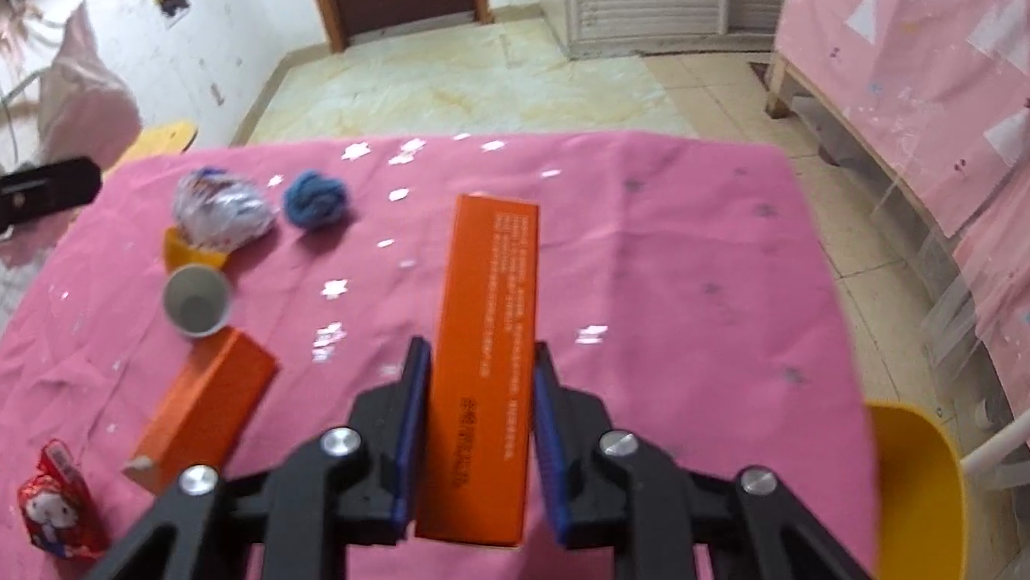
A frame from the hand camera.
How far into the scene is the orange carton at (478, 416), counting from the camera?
About 0.097 metres
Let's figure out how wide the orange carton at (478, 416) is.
About 0.023 metres
